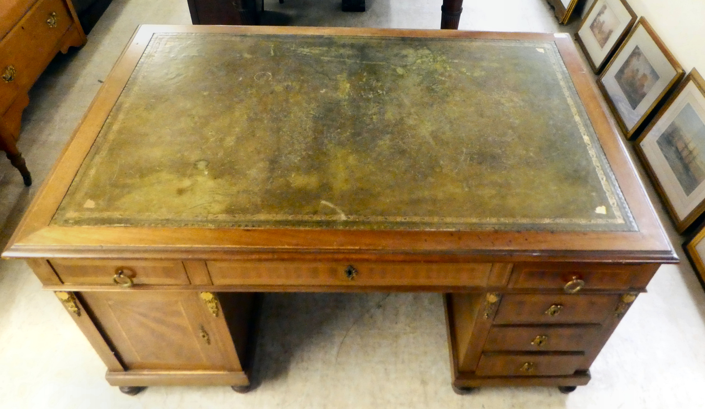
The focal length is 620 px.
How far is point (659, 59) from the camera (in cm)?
248.7
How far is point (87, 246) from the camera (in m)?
1.36
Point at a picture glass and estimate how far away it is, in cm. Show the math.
Pixel: (636, 77)
Opposite edges: (625, 127), (648, 34)
Apparent span = √((648 − 625)² + (127 − 34)²) = 96 px
True span ≈ 40.6 cm
Distance from the camera = focal length × true span ÷ apparent span = 620 × 40.6 ÷ 96 = 262.2 cm
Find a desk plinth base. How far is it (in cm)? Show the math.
Pixel: (177, 379)
Opposite edges: (105, 377), (249, 379)
Apparent span = √((249 − 105)² + (379 − 377)²) = 144 px
True span ≈ 41.3 cm
Distance from the camera = focal length × true span ÷ apparent span = 620 × 41.3 ÷ 144 = 177.8 cm
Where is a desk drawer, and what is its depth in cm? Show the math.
Pixel: (347, 274)
Opposite edges: (209, 272), (488, 274)
Apparent span = √((488 − 209)² + (274 − 272)²) = 279 px
True span ≈ 65.5 cm
Distance from the camera = focal length × true span ÷ apparent span = 620 × 65.5 ÷ 279 = 145.6 cm
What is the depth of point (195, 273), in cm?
144.9
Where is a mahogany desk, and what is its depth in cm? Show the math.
Pixel: (343, 198)
Opposite edges: (37, 198), (644, 198)
Apparent span = 644 − 37 = 607 px
True span ≈ 152.1 cm
Distance from the camera = focal length × true span ÷ apparent span = 620 × 152.1 ÷ 607 = 155.4 cm
